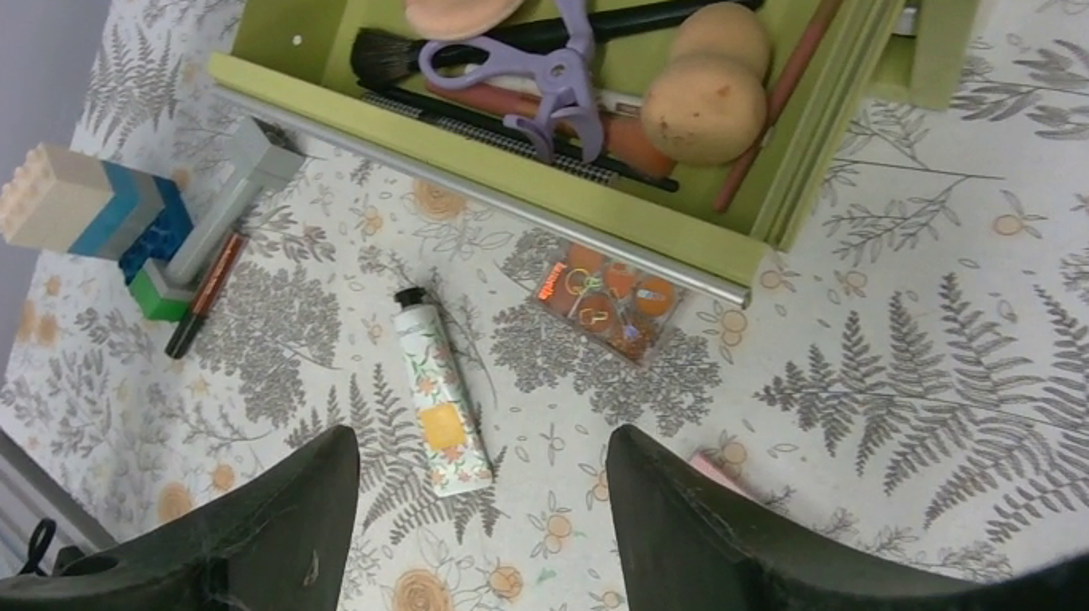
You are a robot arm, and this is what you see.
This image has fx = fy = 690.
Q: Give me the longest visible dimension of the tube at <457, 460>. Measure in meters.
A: 0.115 meters
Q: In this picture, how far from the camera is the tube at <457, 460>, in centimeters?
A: 37.3 centimeters
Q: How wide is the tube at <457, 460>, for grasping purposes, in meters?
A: 0.029 meters
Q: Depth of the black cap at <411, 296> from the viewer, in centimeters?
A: 37.8 centimeters
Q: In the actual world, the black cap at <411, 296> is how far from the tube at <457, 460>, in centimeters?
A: 9.3 centimeters
